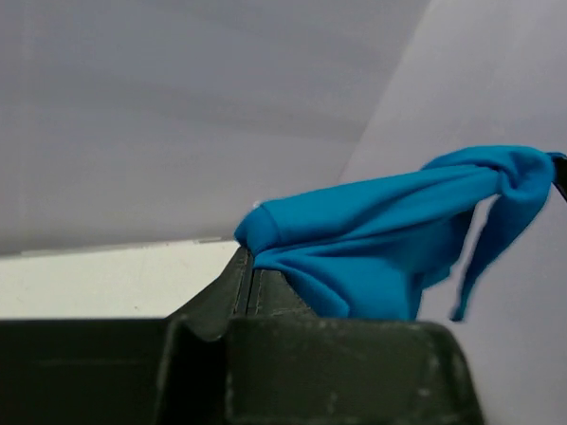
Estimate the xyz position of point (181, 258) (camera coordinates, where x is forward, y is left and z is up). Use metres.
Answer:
(0.881, 0.244, -0.110)

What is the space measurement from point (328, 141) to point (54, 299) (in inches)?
29.46

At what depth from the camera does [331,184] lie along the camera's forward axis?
3.805ft

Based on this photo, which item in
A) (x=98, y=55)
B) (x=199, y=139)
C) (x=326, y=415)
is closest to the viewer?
(x=326, y=415)

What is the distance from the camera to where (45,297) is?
65.8 cm

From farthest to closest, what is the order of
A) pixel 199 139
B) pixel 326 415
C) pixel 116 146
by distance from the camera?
pixel 199 139
pixel 116 146
pixel 326 415

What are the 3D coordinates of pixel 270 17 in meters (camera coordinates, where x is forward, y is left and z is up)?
(0.729, 0.025, 0.383)

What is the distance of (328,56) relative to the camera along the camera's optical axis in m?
0.859

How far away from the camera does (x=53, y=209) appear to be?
72.4cm

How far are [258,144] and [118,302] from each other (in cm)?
47.2

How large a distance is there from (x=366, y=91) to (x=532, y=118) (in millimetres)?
389

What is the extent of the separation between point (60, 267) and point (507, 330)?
0.938 metres

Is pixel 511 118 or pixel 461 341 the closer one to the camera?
pixel 511 118

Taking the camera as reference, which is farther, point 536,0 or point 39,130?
point 536,0

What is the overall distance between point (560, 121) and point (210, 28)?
0.683 meters

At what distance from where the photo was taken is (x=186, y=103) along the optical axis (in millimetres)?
743

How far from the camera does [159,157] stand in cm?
78.3

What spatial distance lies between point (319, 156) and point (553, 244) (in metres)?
0.574

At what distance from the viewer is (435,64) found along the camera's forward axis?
2.996ft

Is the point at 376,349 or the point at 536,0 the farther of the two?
the point at 536,0

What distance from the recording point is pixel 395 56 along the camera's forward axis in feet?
3.189

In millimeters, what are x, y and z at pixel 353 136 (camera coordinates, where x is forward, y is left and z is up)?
(1075, -199, 218)

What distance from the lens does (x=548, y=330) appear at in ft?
2.442
